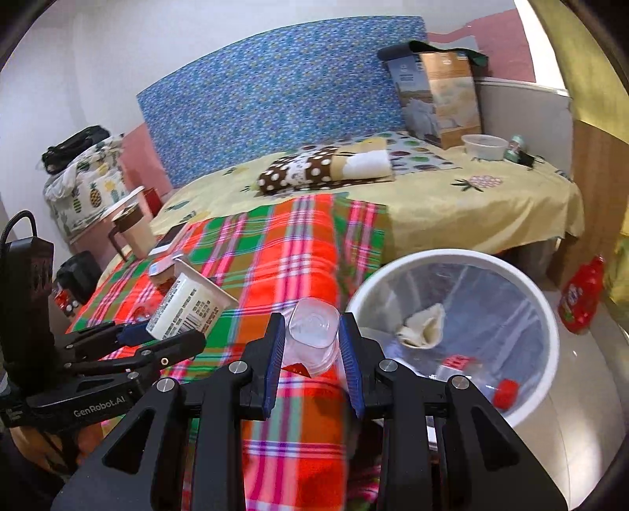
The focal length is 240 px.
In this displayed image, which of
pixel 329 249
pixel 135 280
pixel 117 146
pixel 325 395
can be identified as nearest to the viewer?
pixel 325 395

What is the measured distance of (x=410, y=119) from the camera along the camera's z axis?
1.130 metres

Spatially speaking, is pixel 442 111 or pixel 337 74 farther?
pixel 337 74

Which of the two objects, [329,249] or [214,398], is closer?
[214,398]

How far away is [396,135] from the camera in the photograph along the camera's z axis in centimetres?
121.0

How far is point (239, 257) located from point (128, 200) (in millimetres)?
1139

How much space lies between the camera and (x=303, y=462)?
0.448 ft

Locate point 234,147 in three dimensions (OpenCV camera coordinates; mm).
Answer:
(-470, -725, 1372)

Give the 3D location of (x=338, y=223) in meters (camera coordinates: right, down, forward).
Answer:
(0.067, -0.083, 0.522)

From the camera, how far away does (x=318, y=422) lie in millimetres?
165

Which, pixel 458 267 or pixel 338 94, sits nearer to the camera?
pixel 458 267

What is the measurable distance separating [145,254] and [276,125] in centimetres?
114.3

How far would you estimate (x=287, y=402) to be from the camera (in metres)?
0.182

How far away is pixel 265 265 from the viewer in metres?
0.352

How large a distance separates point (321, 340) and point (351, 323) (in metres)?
0.033

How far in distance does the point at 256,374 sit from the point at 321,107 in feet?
4.913

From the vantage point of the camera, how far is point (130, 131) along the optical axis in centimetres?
119.8

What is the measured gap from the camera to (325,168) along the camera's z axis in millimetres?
759

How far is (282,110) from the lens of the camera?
48.80 inches

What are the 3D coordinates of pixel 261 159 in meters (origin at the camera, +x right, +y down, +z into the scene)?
(-0.285, -0.620, 1.369)

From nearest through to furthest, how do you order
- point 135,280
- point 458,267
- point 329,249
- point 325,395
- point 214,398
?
point 214,398 < point 325,395 < point 458,267 < point 329,249 < point 135,280

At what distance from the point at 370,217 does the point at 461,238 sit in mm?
272
